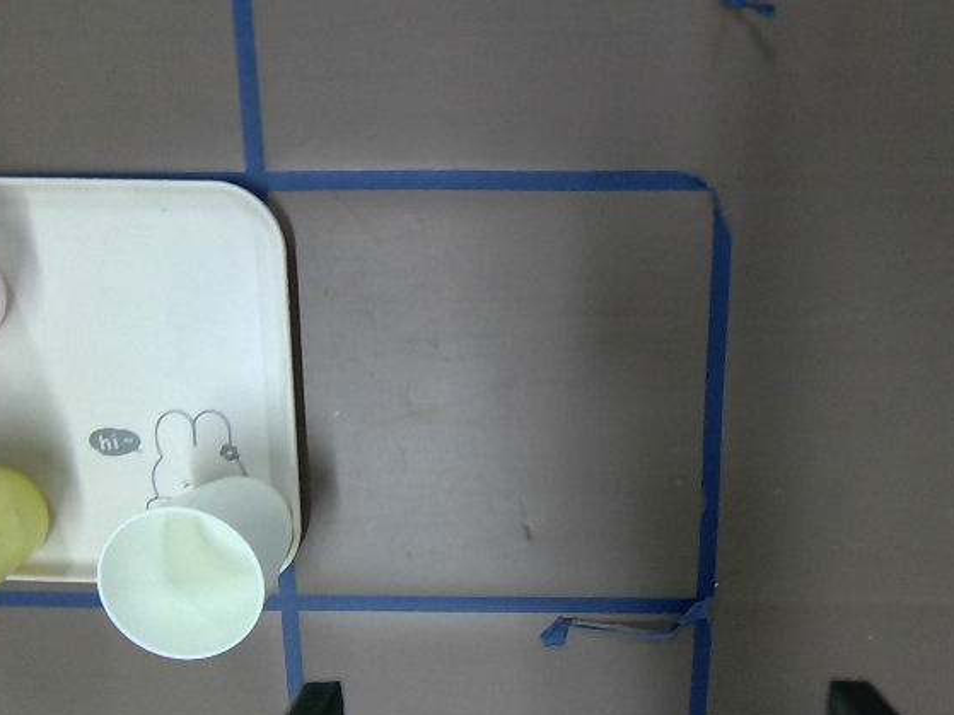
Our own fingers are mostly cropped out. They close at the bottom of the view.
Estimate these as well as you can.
On which side, left or right, of the fingers is the cup @ (191, 567)? Reply in plain English.
Confirmed: left.
how much further does the gripper need to advance to be level with the cup @ (191, 567)
Reply in plain English.
About 10.4 inches, forward only.
